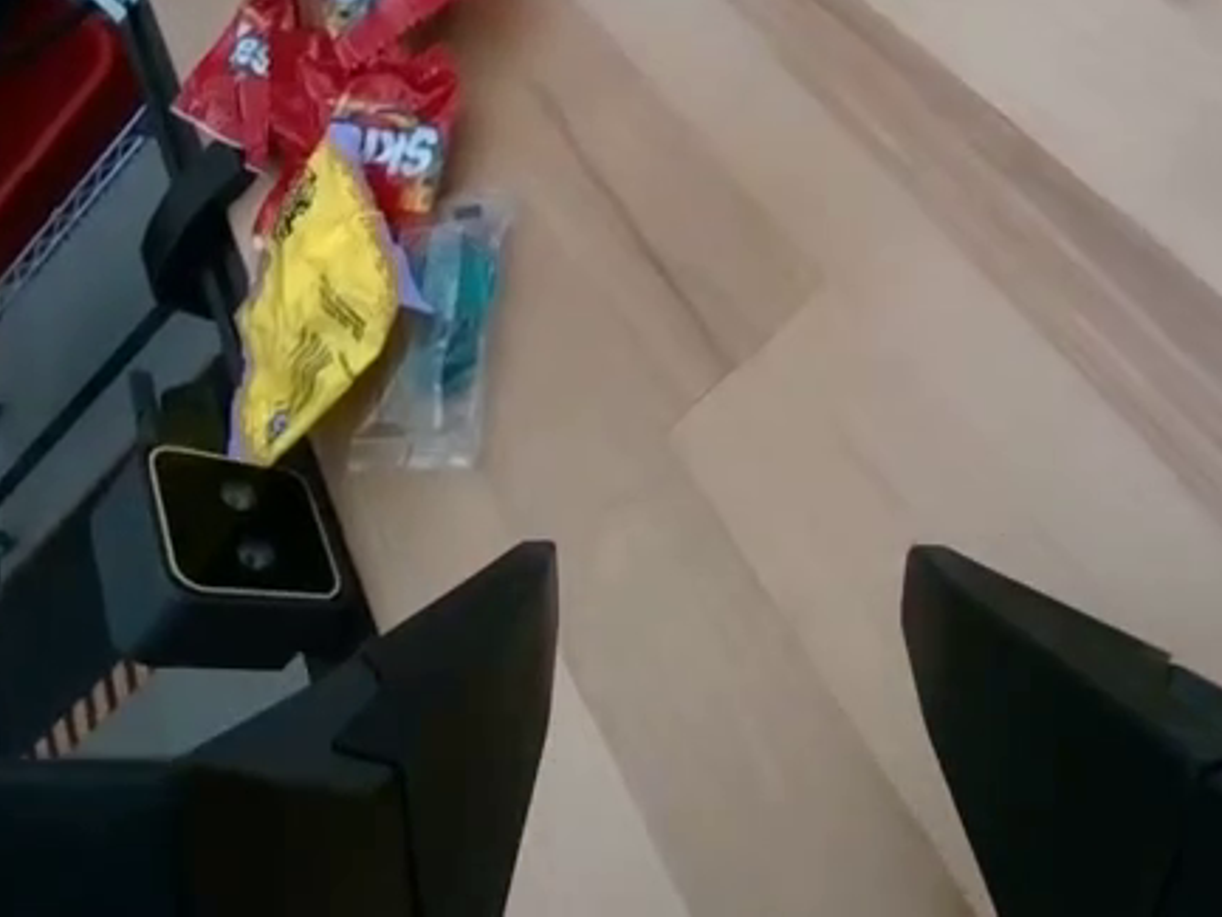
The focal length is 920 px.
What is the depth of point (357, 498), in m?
0.244
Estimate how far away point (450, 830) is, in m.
0.066
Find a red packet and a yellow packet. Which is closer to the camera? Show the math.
Red packet: pixel (224, 100), depth ≈ 31.8 cm
Yellow packet: pixel (317, 314), depth ≈ 23.4 cm
Comparison: 23.4 < 31.8
Answer: yellow packet
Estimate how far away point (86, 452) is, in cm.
186.0
